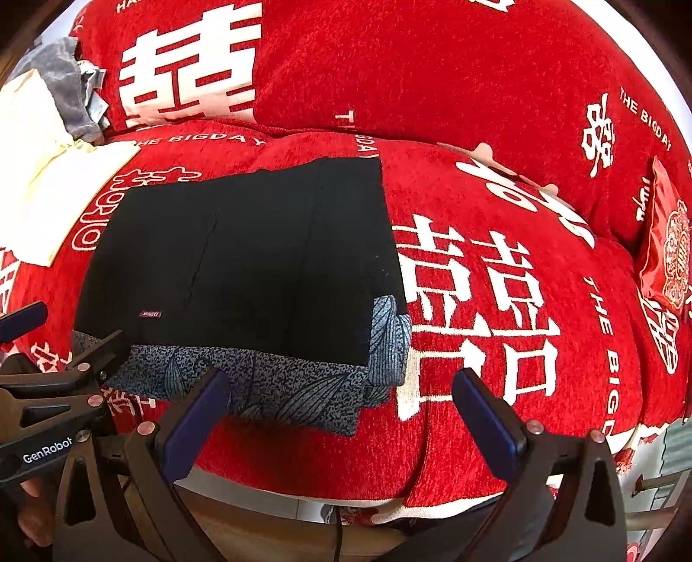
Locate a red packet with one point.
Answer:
(666, 250)

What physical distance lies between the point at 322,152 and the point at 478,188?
25.9cm

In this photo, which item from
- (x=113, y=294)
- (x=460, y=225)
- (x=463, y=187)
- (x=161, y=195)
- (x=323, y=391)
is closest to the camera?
(x=323, y=391)

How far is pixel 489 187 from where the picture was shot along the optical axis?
1.262ft

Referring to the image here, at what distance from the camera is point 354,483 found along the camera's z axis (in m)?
0.181

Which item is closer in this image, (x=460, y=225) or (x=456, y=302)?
(x=456, y=302)

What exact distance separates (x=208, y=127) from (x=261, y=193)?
1.295ft

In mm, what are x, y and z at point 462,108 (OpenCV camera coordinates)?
(209, -320, 341)

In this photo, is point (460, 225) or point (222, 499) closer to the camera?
point (460, 225)

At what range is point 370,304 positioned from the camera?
0.507ft

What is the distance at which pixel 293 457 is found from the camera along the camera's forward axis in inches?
7.23

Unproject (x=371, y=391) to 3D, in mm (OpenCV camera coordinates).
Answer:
(17, 56, 144)

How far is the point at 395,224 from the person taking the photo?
281 millimetres

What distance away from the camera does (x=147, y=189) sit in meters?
0.219

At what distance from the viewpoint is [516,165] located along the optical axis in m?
0.404

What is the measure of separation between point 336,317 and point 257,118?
0.492m

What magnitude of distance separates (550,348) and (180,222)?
15.12 inches

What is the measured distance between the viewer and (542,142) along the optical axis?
339 millimetres
